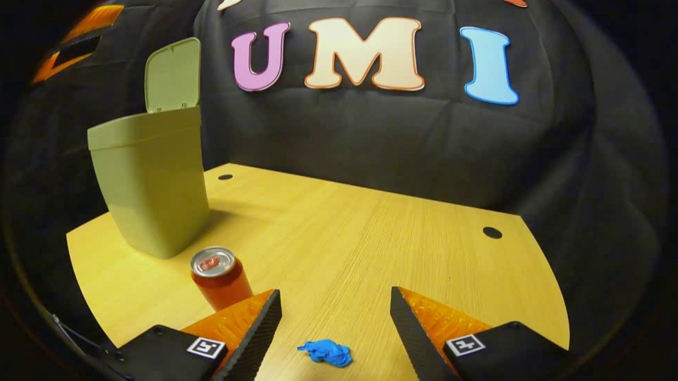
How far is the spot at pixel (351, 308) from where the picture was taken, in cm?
26.9
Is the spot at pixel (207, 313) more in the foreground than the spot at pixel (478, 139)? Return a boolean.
true
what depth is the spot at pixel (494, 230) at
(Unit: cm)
48.0
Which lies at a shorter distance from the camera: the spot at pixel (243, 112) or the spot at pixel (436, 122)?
spot at pixel (436, 122)
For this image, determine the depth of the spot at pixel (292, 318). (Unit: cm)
24.6
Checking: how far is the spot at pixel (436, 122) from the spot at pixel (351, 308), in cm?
58.7
